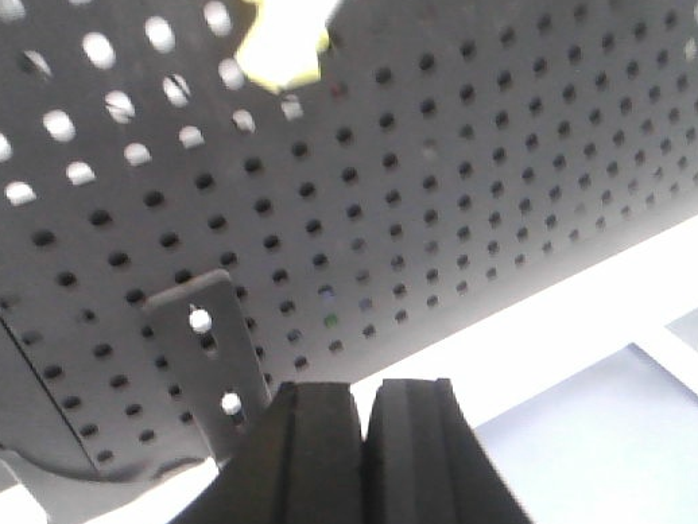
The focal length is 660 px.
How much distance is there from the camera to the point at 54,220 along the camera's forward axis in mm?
191

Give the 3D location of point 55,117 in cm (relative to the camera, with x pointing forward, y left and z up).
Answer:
(17.6, 7.7, 3.8)

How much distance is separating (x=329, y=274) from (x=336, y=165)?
4.7 centimetres

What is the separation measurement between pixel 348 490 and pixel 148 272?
15.0 centimetres

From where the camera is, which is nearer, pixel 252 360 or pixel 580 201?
pixel 252 360

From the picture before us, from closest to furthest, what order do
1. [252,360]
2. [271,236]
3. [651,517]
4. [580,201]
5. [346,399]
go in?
[346,399], [271,236], [252,360], [580,201], [651,517]

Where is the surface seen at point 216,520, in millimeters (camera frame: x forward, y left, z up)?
(73, 14, -28)

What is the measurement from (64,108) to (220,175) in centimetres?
4.9

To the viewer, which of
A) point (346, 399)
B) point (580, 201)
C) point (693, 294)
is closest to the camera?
point (346, 399)

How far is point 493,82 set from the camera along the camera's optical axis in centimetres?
23.5

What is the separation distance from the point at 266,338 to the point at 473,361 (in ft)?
0.34

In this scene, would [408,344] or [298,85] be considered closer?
[298,85]

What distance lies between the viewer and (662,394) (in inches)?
50.93

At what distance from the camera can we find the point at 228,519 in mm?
73

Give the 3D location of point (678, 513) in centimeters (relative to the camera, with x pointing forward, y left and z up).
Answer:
(114.7, -57.0, -43.6)

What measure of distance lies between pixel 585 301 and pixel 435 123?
0.14 meters

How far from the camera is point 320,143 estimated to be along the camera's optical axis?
21.8 centimetres

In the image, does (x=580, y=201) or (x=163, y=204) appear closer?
(x=163, y=204)

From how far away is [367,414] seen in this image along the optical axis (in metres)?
0.29

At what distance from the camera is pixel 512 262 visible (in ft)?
0.99

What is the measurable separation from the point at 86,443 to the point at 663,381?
1296 millimetres

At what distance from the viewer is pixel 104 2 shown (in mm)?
167

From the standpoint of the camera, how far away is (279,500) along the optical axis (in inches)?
3.05
